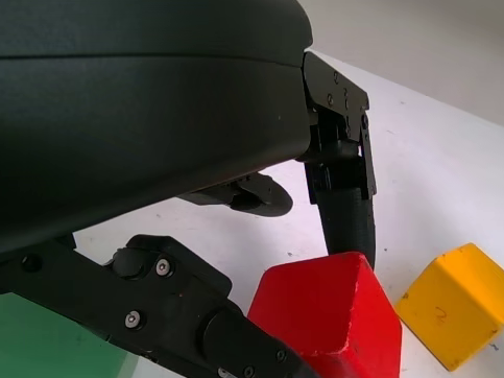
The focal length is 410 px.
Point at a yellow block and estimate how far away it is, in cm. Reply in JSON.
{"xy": [464, 299], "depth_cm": 22.7}
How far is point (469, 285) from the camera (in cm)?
22.8
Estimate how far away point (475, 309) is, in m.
0.224
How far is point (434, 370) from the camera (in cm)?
24.4
